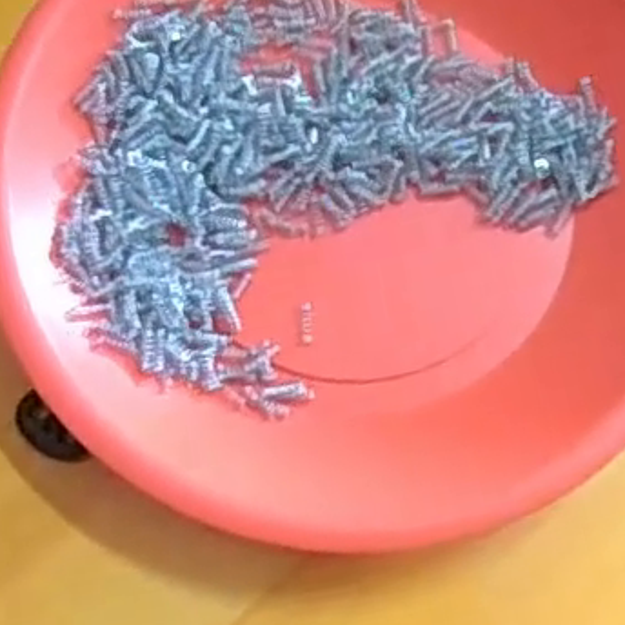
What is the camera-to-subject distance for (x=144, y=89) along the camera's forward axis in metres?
0.32

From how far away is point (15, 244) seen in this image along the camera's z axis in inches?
11.55

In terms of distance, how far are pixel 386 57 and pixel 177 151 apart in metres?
0.07

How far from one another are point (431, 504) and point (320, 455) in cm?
3.1

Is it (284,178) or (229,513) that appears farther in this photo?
(284,178)

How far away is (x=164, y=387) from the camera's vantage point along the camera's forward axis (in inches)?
11.52

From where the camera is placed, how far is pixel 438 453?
0.29 meters

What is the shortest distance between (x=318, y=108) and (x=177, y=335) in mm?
77

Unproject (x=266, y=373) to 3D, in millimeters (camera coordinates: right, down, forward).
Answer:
(-12, 16, 303)

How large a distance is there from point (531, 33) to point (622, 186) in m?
0.06

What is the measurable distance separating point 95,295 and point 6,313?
2.3 centimetres

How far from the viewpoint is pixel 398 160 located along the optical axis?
12.39 inches

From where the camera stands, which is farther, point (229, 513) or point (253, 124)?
point (253, 124)

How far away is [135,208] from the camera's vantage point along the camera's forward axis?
0.31 metres

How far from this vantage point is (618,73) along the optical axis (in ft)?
1.02

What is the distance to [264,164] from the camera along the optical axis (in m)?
0.31

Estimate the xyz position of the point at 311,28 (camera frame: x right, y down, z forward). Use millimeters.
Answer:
(0, -86, 329)

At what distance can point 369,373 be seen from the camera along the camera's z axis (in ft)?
0.99

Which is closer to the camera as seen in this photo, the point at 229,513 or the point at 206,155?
the point at 229,513

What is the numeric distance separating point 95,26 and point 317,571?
6.37 inches

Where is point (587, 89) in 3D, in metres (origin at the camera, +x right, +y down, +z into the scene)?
(0.080, -0.065, 0.316)
